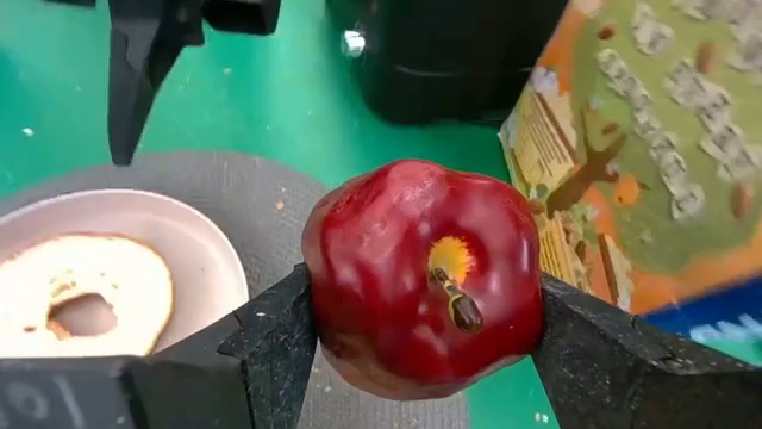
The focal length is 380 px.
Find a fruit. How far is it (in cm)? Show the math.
Location: (422, 242)
Edges: (405, 161), (448, 394)
Size in pixels = √((448 − 405)² + (394 − 161)²) = 237 px
Actual size ≈ 5.3 cm
Depth = focal length × actual size / size in pixels = 380 × 5.3 / 237 = 8.5 cm
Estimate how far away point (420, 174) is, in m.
0.08
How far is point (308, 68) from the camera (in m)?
0.41
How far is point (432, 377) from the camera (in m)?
0.08
